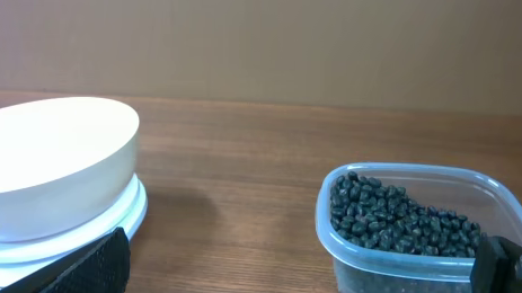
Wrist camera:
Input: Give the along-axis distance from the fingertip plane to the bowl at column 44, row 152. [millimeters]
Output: 250 mm forward.
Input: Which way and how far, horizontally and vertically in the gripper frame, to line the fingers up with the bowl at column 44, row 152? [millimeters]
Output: It's 272 mm left and 115 mm down.
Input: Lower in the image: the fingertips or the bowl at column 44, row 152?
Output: In the image, the fingertips appear lower than the bowl at column 44, row 152.
